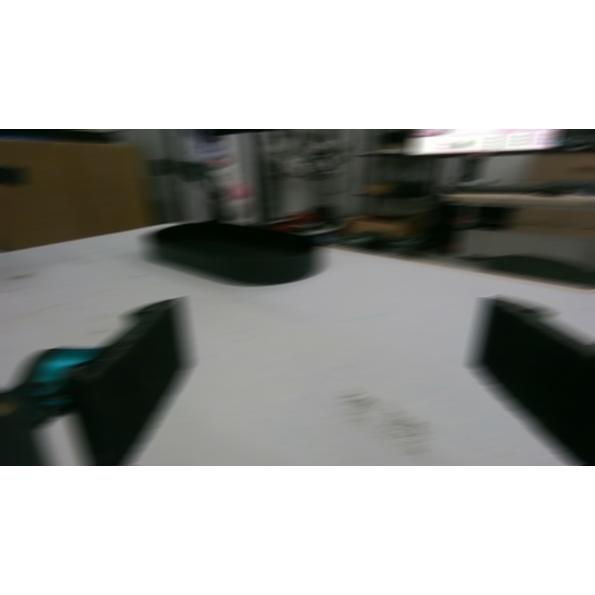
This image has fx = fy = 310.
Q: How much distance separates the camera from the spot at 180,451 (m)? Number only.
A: 0.15
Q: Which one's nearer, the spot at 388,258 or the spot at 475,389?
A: spot at 475,389
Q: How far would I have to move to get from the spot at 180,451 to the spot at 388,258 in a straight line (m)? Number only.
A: 0.37
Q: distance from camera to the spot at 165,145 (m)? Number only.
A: 2.14
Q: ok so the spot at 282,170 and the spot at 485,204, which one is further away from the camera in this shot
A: spot at 282,170
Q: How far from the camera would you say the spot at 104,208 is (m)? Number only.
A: 1.96
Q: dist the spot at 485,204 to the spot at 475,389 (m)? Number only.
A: 1.27
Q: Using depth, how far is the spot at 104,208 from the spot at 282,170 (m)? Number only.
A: 1.64
